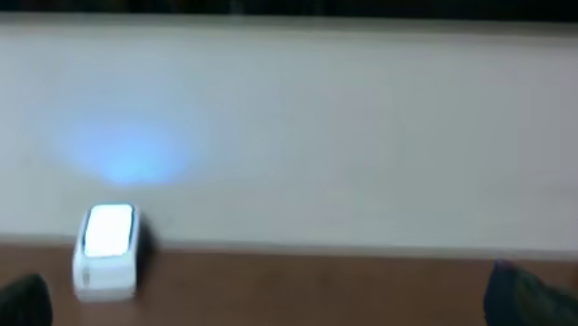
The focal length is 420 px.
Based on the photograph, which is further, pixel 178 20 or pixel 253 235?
pixel 253 235

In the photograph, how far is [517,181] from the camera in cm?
72.2

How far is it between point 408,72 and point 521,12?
0.573 ft

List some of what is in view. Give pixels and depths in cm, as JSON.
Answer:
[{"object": "scanner", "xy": [107, 253], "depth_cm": 58.9}, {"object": "pale wall", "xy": [268, 127], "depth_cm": 66.9}]

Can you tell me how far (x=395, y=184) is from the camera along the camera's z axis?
717 millimetres

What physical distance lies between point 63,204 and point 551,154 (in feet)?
2.695

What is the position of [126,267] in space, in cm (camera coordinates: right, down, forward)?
(-22.9, 14.8, 58.7)

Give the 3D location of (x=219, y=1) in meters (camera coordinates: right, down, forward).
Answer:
(-0.101, -0.232, 0.598)

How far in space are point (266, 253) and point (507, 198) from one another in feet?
1.375

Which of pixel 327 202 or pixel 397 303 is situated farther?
pixel 327 202

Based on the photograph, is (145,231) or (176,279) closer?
(176,279)

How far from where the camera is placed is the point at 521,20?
61.9cm

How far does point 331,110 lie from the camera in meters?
0.662

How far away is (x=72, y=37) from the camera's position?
0.603m

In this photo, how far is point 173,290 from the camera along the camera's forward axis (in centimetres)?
63.7

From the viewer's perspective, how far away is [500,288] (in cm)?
9.2

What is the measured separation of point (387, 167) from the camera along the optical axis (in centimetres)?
70.4

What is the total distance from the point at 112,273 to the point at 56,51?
34.0 centimetres
